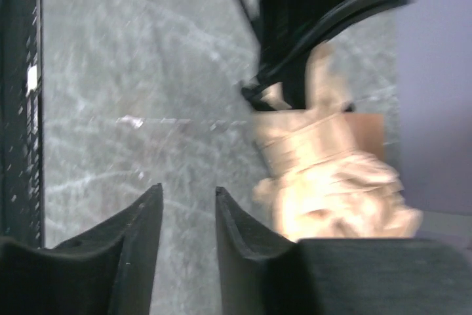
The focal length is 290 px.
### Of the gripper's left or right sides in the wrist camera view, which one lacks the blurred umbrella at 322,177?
Left.

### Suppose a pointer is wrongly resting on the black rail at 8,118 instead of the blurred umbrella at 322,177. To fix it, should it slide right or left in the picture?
Right.

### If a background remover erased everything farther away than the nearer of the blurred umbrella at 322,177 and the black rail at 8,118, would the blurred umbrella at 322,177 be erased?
No.

